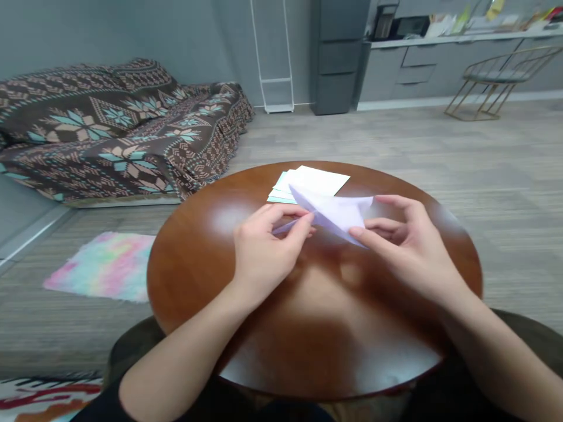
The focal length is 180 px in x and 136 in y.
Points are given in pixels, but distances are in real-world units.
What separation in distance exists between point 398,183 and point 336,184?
0.155m

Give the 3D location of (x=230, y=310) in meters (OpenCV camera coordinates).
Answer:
(-0.049, 0.126, 0.179)

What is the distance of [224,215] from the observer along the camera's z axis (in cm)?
41.4

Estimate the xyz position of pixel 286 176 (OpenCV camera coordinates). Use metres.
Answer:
(0.013, -0.124, 0.504)

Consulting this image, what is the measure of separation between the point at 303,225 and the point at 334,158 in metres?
1.884

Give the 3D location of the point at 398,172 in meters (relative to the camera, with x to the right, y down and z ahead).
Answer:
(1.191, -0.522, 1.816)

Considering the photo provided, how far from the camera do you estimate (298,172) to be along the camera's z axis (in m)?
0.514

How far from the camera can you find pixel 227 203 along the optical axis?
1.476 feet

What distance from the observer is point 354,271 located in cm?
34.4

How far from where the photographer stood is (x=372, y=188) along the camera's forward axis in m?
0.439

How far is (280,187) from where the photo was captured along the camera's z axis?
472 mm

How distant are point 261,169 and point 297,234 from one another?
0.407 meters

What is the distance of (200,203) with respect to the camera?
463 mm

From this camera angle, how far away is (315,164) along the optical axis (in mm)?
549

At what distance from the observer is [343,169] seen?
0.513m
